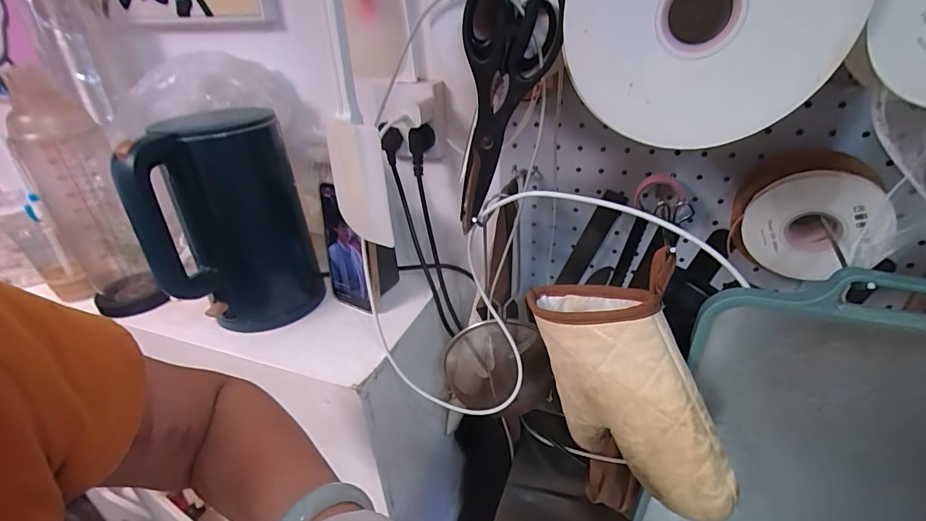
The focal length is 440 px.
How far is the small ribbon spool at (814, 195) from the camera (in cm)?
39.0
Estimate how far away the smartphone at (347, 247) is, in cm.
55.2
